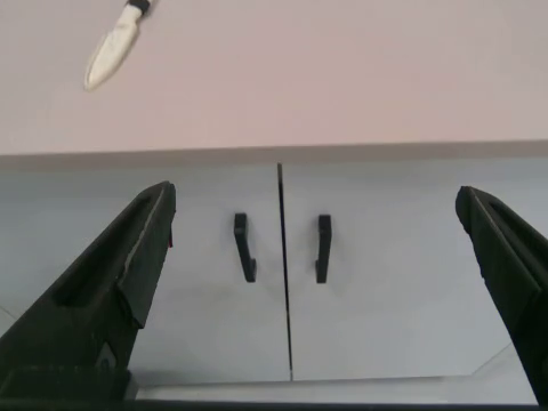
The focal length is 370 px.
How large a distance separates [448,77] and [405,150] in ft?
0.30

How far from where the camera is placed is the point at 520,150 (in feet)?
0.89

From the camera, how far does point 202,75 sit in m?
0.33

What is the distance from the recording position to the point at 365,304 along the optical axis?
0.50 m

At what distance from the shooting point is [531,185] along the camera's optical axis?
31.2cm

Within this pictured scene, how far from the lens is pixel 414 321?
0.54 meters

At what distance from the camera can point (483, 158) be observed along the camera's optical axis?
0.933 ft

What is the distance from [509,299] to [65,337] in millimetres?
101

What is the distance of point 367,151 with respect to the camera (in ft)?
0.91

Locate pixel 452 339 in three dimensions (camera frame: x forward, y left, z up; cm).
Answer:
(59.2, -29.0, -21.8)

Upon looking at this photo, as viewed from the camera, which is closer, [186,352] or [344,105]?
[344,105]

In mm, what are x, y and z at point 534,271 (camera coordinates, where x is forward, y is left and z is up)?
(84, -61, -15)

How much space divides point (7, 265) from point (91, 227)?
139mm

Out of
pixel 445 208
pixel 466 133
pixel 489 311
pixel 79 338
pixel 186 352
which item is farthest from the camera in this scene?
pixel 186 352

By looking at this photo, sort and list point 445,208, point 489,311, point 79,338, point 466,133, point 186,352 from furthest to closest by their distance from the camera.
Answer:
1. point 186,352
2. point 489,311
3. point 445,208
4. point 466,133
5. point 79,338

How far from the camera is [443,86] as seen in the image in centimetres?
30.4

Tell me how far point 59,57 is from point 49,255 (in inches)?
7.83

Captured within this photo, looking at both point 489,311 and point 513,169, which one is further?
point 489,311

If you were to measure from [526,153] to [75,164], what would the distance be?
339 millimetres

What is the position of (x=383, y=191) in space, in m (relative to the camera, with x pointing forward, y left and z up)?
(0.321, -0.095, 0.012)

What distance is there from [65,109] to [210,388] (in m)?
0.71

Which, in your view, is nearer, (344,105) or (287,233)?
(344,105)

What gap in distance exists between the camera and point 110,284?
8.4 cm
